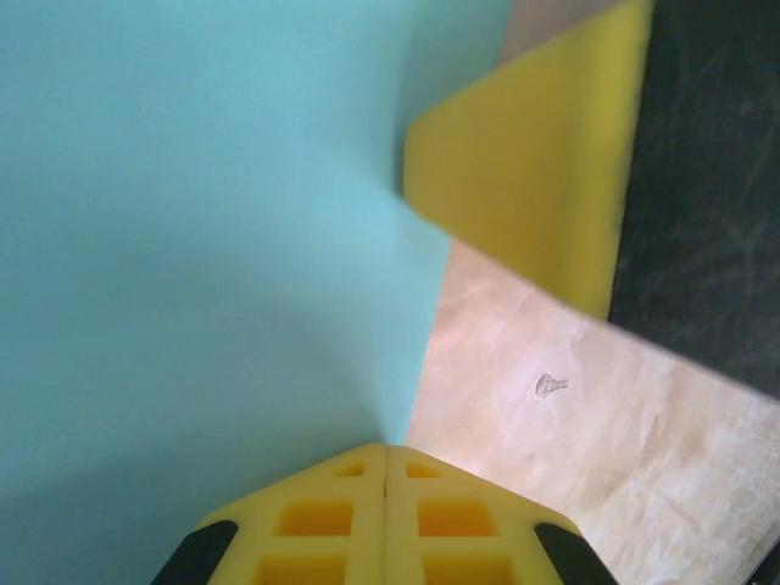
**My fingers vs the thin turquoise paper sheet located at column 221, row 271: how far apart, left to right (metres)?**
left 0.023m

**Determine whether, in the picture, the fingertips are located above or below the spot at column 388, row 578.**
above

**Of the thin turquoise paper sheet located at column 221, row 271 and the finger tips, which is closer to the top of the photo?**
the thin turquoise paper sheet located at column 221, row 271

